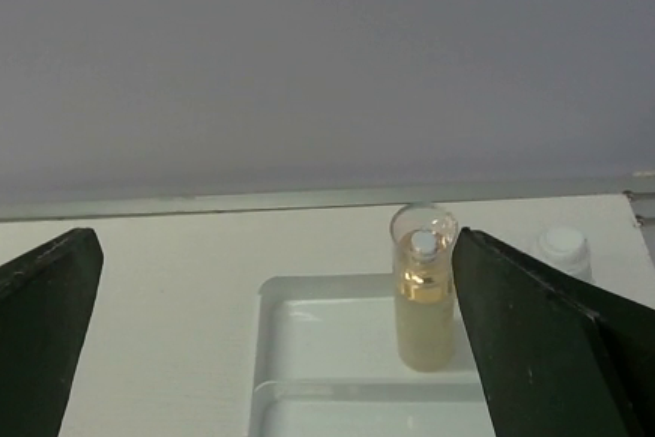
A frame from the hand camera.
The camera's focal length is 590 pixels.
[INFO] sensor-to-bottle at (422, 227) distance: 37.4 centimetres
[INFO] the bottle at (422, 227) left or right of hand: right
